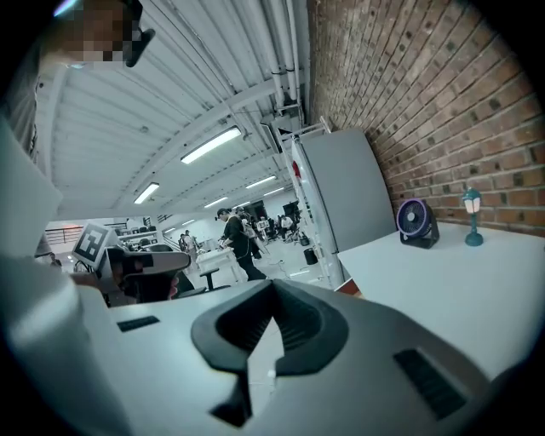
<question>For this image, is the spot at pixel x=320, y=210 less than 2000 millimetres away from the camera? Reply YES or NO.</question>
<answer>YES</answer>
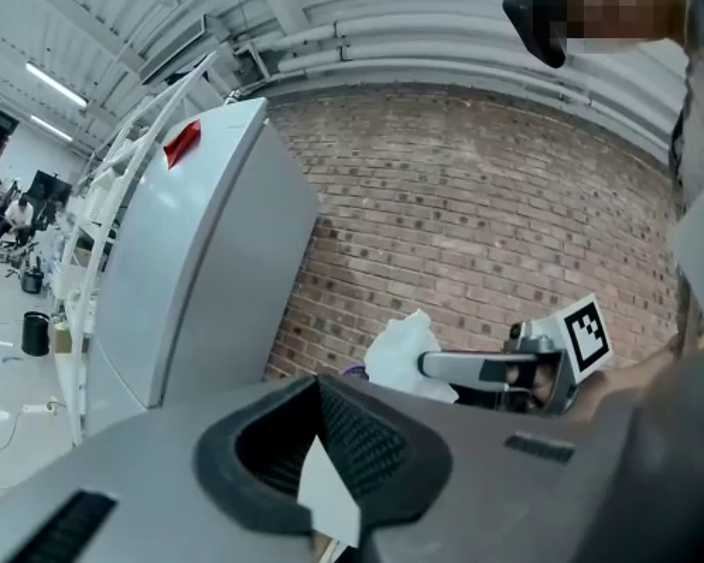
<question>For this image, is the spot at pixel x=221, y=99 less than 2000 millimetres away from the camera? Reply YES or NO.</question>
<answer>YES</answer>
